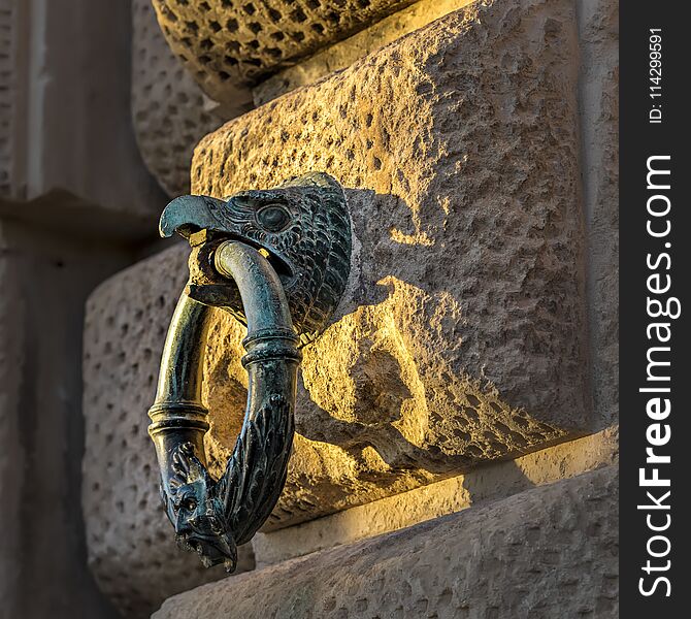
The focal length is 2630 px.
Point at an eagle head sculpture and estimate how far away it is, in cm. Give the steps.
Pixel: (282, 238)
Edge pixels: (162, 220), (348, 259)
Span in the image = sqrt((348 - 162)^2 + (259 - 220)^2) = 190 px
Actual span ≈ 23.0 cm
Distance from the camera = focal length * actual span / span in the image = 2630 * 23.0 / 190 = 318.4 cm
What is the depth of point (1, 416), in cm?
409.8
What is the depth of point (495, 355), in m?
3.015
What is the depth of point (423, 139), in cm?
310.3
